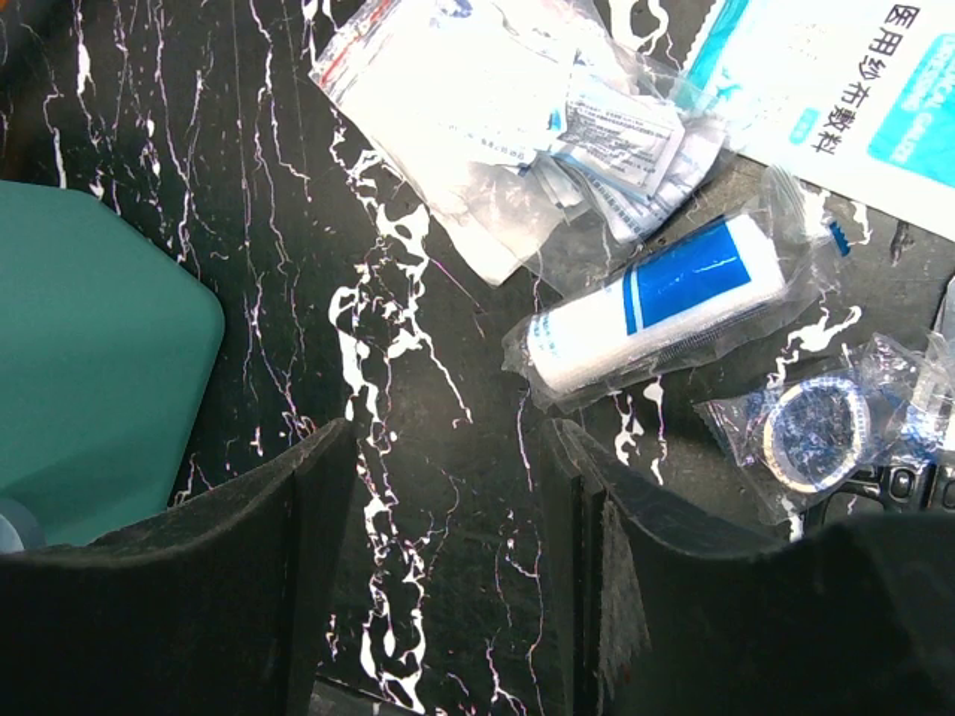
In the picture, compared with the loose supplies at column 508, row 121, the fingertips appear lower.
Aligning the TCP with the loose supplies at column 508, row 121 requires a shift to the right.
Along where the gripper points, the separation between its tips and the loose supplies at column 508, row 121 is 9.6 cm.
